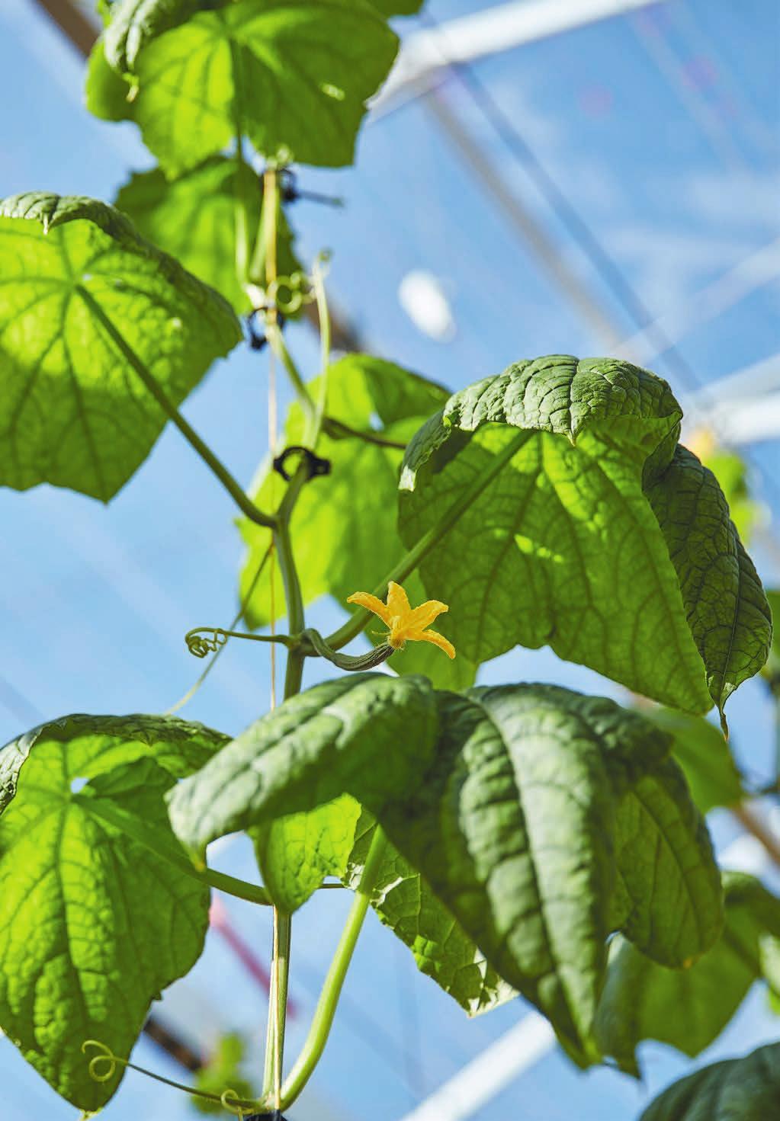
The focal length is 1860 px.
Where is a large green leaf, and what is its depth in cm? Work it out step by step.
Location: (494, 821)
Endpoints: (247, 732), (718, 902)
Span in pixels = √((718 − 247)² + (902 − 732)²) = 501 px
Real span ≈ 16.4 cm
Distance = focal length × real span / span in pixels = 1860 × 16.4 / 501 = 60.9 cm
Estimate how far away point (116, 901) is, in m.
0.810
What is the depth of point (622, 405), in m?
0.688
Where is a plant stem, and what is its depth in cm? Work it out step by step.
Location: (335, 975)
Endpoints: (285, 1108), (384, 834)
Span in pixels = √((384 − 285)² + (1108 − 834)²) = 291 px
Real span ≈ 11.1 cm
Distance = focal length × real span / span in pixels = 1860 × 11.1 / 291 = 70.9 cm
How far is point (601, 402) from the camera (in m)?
0.683
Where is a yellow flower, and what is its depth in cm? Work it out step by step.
Location: (406, 618)
Endpoints: (352, 592), (454, 647)
Span in pixels = √((454 − 352)² + (647 − 592)²) = 116 px
Real span ≈ 4.5 cm
Distance = focal length × real span / span in pixels = 1860 × 4.5 / 116 = 72.2 cm
